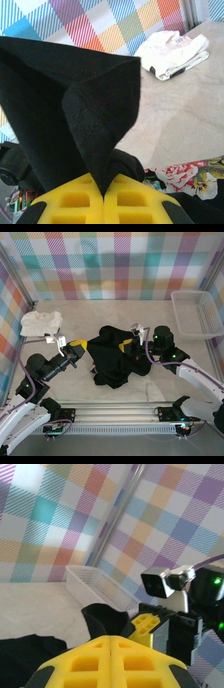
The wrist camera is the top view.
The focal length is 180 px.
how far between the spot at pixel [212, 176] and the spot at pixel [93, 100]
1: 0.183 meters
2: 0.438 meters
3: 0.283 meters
3
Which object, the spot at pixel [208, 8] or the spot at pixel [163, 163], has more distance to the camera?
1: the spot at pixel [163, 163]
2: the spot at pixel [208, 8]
2
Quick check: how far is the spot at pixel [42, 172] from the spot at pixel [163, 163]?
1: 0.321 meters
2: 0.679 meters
1
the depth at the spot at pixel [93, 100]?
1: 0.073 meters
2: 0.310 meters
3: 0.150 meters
1
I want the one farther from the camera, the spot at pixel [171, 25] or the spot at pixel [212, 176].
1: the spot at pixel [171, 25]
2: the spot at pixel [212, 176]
1
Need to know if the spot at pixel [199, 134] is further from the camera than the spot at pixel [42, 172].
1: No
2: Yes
2
